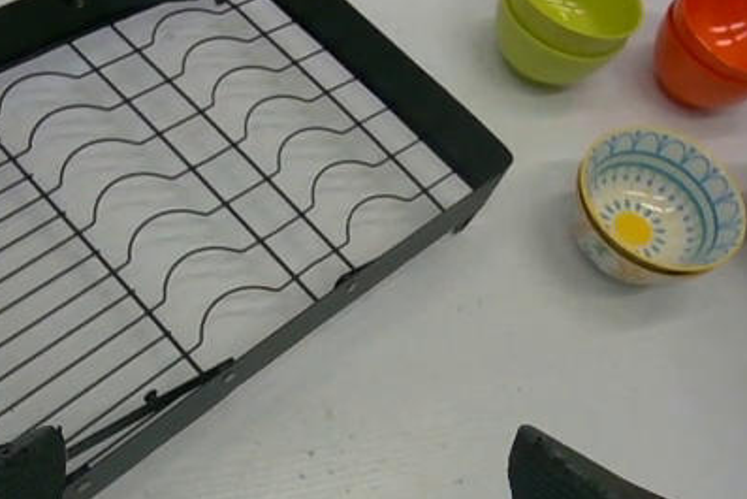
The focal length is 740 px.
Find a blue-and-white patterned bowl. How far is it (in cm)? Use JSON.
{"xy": [659, 198], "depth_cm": 56.0}
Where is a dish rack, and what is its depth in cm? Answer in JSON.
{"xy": [70, 211], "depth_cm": 46.7}
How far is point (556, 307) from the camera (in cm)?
53.7
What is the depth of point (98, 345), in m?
0.434
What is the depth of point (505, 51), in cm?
60.5
